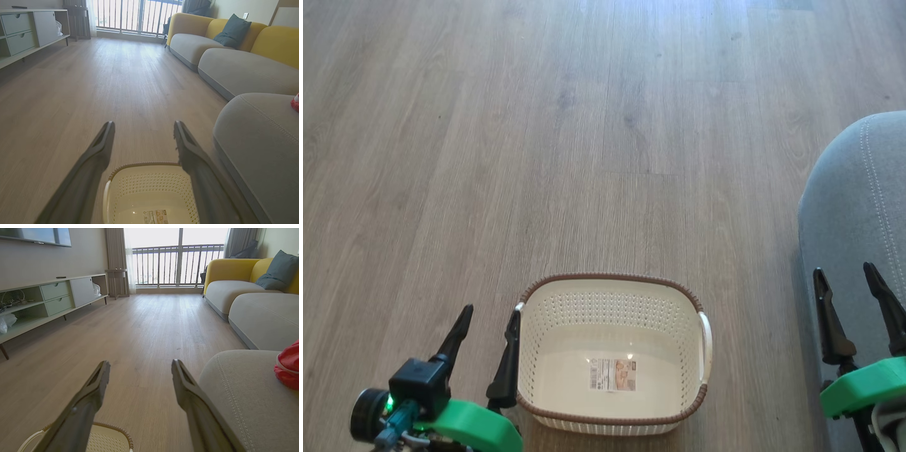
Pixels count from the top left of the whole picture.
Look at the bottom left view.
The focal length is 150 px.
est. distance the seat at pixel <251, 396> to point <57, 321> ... 7 ft.
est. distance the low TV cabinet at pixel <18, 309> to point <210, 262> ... 9 ft.
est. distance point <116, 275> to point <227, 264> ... 7 ft.
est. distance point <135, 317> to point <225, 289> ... 4 ft.
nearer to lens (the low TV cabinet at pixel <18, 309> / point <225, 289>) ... The low TV cabinet at pixel <18, 309>.
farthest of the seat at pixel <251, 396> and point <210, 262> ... Point <210, 262>.
